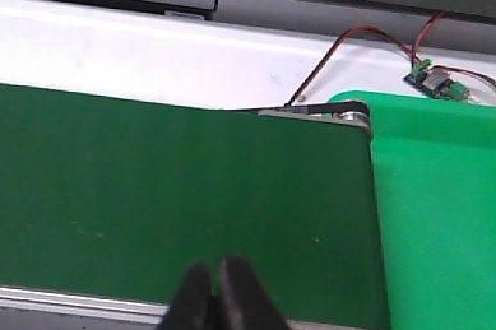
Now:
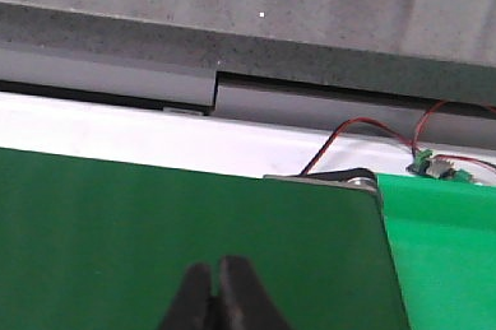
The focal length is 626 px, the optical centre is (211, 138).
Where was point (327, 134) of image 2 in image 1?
[328, 41]
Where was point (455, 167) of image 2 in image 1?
[452, 78]
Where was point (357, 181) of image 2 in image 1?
[350, 116]
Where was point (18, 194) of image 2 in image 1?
[25, 135]
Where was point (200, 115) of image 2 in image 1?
[202, 19]
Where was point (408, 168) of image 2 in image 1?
[405, 79]
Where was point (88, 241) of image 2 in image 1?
[94, 185]
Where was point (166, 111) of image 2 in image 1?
[167, 15]
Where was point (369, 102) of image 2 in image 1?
[372, 10]
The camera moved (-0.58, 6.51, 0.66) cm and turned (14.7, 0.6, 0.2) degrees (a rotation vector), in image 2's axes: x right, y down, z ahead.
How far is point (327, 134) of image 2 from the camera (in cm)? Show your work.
In image 1: (328, 41)
Lens distortion: small
With the camera's turn undone = (328, 41) rotated by (-14.7, -0.6, -0.2) degrees = (320, 202)
Disparity in y = 202 - 134 = 68 px
Pixels from centre = 202 - 138 = 64 px
Depth = (focal length * move down - pixels from centre * move ahead) / disparity = (626 * 6.51 - 64 * 0.66) / 68 = (4075.26 - 42.24) / 68 = 4033.02 / 68 = 59.3 cm
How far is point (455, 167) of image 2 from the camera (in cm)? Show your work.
In image 1: (452, 78)
Lens distortion: small
With the camera's turn undone = (452, 78) rotated by (-14.7, -0.6, -0.2) degrees = (447, 239)
Disparity in y = 239 - 167 = 72 px
Pixels from centre = 239 - 138 = 101 px
Depth = (focal length * move down - pixels from centre * move ahead) / disparity = (626 * 6.51 - 101 * 0.66) / 72 = (4075.26 - 66.66) / 72 = 4008.6 / 72 = 55.7 cm
